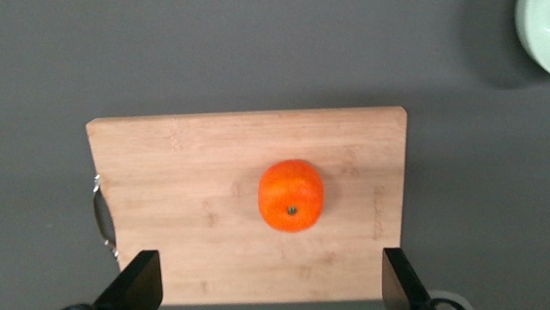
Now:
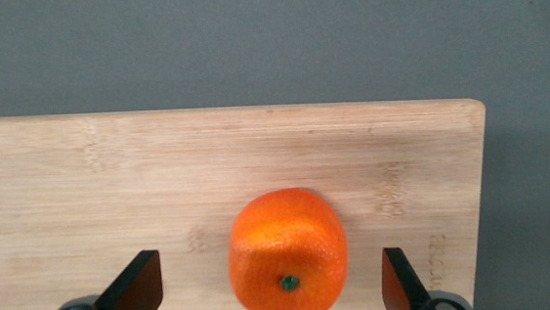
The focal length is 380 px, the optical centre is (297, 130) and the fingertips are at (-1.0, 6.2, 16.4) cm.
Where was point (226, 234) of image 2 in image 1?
[254, 186]
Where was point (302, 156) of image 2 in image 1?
[298, 141]
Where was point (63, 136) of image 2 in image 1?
[157, 129]
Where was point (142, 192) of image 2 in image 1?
[204, 162]
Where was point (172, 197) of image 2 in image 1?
[222, 164]
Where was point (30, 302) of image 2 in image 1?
[136, 226]
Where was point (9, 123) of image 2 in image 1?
[125, 122]
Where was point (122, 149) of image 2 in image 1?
[192, 137]
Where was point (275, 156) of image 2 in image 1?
[282, 141]
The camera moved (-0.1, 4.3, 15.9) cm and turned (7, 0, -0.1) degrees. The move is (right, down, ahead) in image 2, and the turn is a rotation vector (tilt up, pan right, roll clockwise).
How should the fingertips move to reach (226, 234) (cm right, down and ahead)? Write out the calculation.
Match in image 1: (254, 186)
Lens distortion: small
Without the rotation = (254, 186) rotated by (-7, 0, 0.1) degrees = (253, 234)
Disparity in x = 253 - 226 = 27 px
Pixels from centre = 253 - 297 = -44 px
Depth = (focal length * move right - pixels from centre * move ahead) / disparity = (380 * (-0.1) - (-44) * 15.9) / 27 = (-38 - (-699.6)) / 27 = 661.6 / 27 = 24.5 cm
Right of the camera = (x - centre x) * depth / focal length = (226 - 297) * 24.5 / 380 = -4.6 cm
Down from the camera = (y - centre y) * depth / focal length = (234 - 130) * 24.5 / 380 = 6.7 cm
Offset = (right, down, depth) - fingertips = (-4.6, 6.7, 24.5) - (-1.0, 6.2, 16.4) = (-3.6, 0.5, 8.1) cm
If I closed now, would that point be between the fingertips? no
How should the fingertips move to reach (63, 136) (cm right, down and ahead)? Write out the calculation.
Match in image 1: (157, 129)
Lens distortion: small
Without the rotation = (157, 129) rotated by (-7, 0, 0.1) degrees = (156, 175)
Disparity in x = 156 - 63 = 93 px
Pixels from centre = 156 - 297 = -141 px
Depth = (focal length * move right - pixels from centre * move ahead) / disparity = (380 * (-0.1) - (-141) * 15.9) / 93 = (-38 - (-2241.9)) / 93 = 2203.9 / 93 = 23.7 cm
Right of the camera ≈ -14.8 cm
Down from the camera ≈ 0.4 cm
Offset = (right, down, depth) - fingertips = (-14.8, 0.4, 23.7) - (-1.0, 6.2, 16.4) = (-13.8, -5.8, 7.3) cm
If I closed now, would that point be between the fingertips? no
